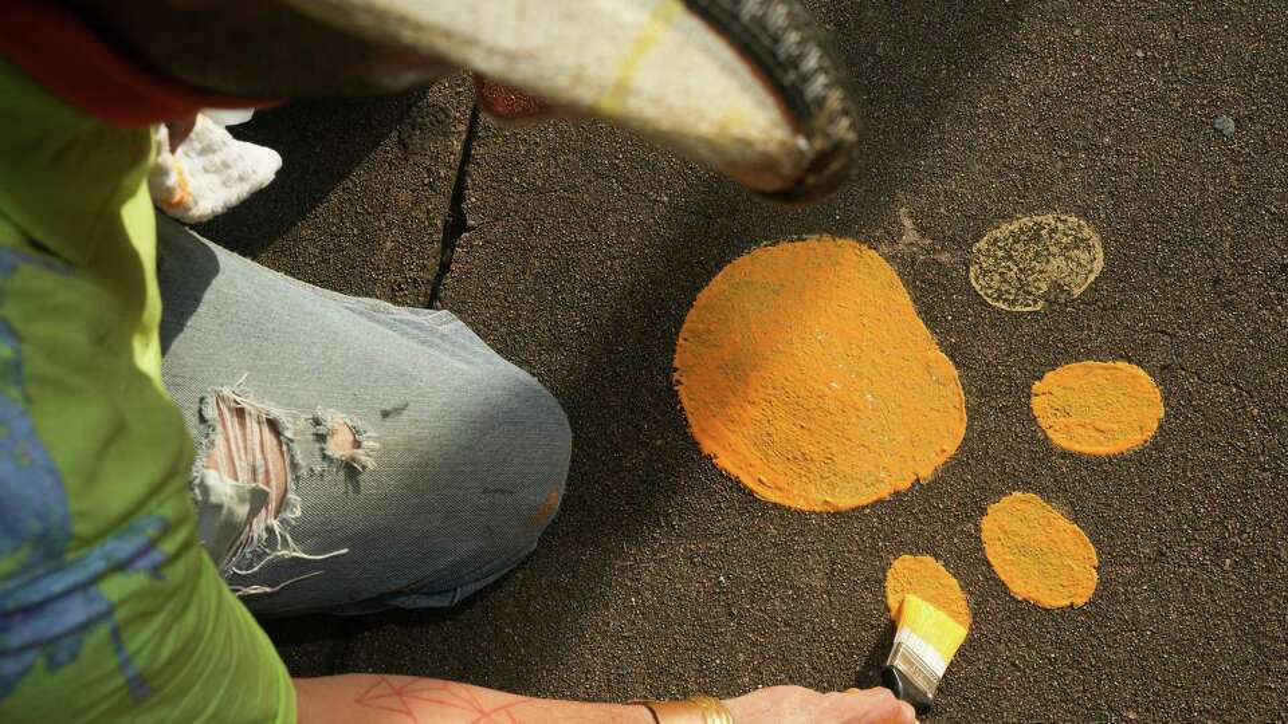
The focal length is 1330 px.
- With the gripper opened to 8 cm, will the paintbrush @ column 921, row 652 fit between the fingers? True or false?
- true
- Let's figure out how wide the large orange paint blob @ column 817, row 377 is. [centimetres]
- Approximately 24.0 cm.
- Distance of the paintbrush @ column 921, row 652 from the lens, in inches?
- It's 40.7 in away.
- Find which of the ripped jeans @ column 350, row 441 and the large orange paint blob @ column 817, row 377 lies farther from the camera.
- the large orange paint blob
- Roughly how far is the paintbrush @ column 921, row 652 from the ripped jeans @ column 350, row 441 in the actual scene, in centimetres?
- approx 46.7 cm
